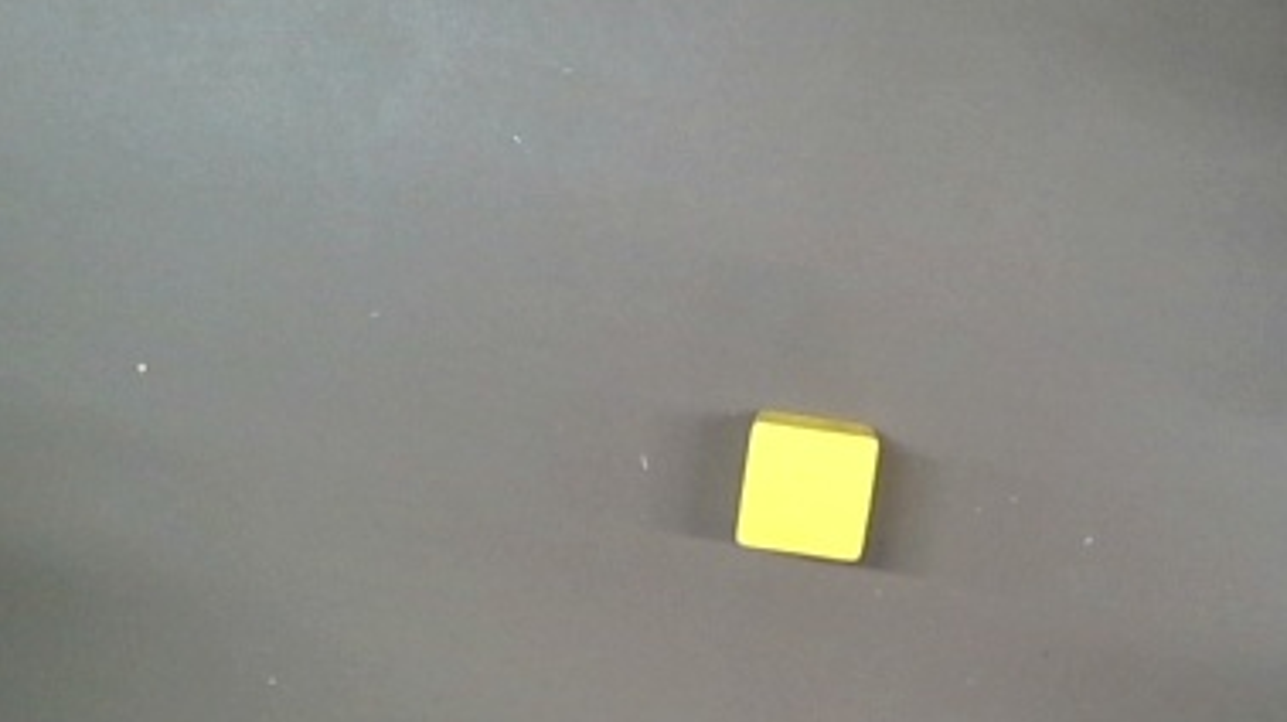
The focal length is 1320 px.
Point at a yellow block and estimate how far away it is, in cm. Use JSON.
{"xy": [815, 464], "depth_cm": 51.8}
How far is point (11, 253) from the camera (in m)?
0.564
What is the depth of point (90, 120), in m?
0.555
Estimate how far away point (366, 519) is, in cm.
57.5
